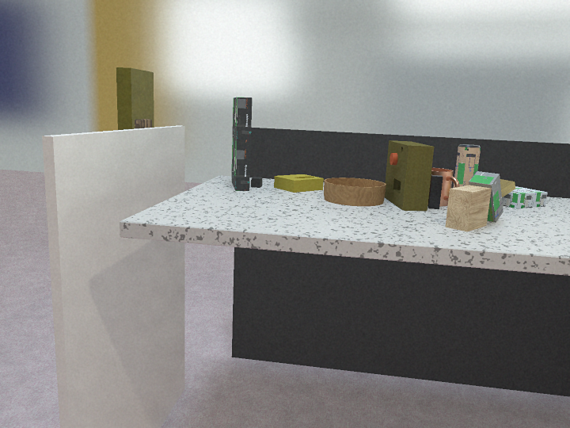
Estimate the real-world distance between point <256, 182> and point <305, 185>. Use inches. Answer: 5 in.
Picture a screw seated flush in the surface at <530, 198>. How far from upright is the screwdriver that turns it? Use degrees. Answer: 90°.
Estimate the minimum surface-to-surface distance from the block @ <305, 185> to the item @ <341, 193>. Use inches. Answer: 3 in.
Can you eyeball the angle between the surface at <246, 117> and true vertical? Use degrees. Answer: 0°.
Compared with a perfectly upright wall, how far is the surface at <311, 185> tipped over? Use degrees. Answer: 0°.
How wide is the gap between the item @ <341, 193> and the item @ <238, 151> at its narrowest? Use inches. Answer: 7 in.
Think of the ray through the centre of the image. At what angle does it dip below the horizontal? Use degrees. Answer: 12°.
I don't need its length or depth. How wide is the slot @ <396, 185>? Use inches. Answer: 1 in.
